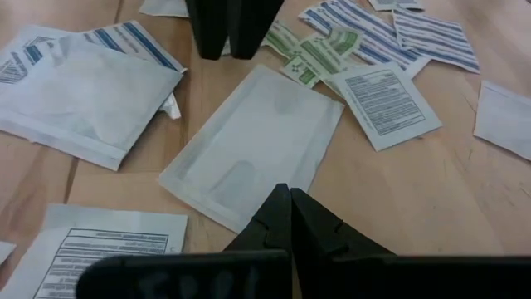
Q: If a person has spotted the plain white packet at pixel [257, 148], is looking leftward in the picture the right advice for finding the blue-striped white packet at pixel [432, 36]?
A: no
Q: Judging sizes from this photo as if everything were the same distance away, would you overestimate or underestimate the size of the plain white packet at pixel [257, 148] relative to the blue-striped white packet at pixel [432, 36]?
A: overestimate
Q: An arrow in the image starts at the plain white packet at pixel [257, 148] and ends at the blue-striped white packet at pixel [432, 36]. Ignoring vertical movement, which way does it point, left or right?
A: right
Q: Would the plain white packet at pixel [257, 148] have a bigger row number than the blue-striped white packet at pixel [432, 36] in an image array where row 0 is the top?
A: yes
Q: When rendering a z-buffer whose values increase with distance from the camera, which has the larger value, the blue-striped white packet at pixel [432, 36] or the plain white packet at pixel [257, 148]?
A: the blue-striped white packet
